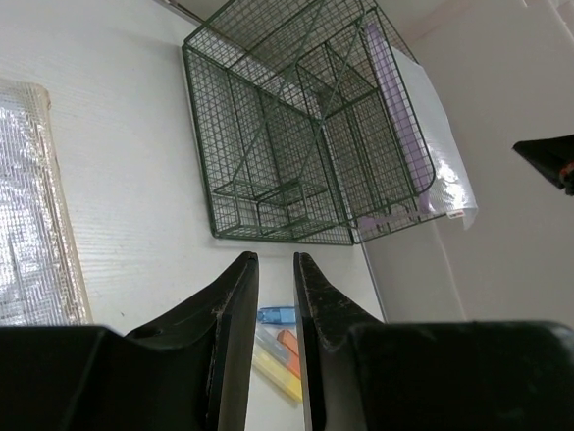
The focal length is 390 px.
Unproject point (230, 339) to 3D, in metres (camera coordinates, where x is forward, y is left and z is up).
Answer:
(0.087, 0.013, -0.028)

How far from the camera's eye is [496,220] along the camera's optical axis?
2.487 ft

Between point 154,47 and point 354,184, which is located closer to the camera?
point 154,47

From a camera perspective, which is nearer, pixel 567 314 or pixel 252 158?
pixel 252 158

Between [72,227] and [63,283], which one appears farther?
[72,227]

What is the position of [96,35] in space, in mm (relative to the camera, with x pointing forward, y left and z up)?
(448, 223, 210)

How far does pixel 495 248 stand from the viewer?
0.757 metres

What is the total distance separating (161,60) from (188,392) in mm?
550

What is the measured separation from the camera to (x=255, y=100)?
0.688 meters

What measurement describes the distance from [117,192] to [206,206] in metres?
0.124

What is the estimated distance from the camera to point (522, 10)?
2.464ft

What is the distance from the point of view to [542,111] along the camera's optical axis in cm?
72.4

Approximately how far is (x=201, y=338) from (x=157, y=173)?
0.413 m

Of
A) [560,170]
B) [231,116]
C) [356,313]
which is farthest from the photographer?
[231,116]

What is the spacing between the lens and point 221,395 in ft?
0.252

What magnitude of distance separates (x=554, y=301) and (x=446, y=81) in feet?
1.607

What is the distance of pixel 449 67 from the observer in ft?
2.705

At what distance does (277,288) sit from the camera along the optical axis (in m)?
0.555

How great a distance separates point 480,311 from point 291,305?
1.432ft

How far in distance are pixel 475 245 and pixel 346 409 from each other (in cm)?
83.0

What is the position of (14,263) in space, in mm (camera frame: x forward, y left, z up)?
(299, 213, -38)

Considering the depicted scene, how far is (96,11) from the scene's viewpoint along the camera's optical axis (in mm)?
462

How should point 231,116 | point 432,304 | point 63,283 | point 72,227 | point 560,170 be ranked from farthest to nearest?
point 432,304 → point 231,116 → point 560,170 → point 72,227 → point 63,283
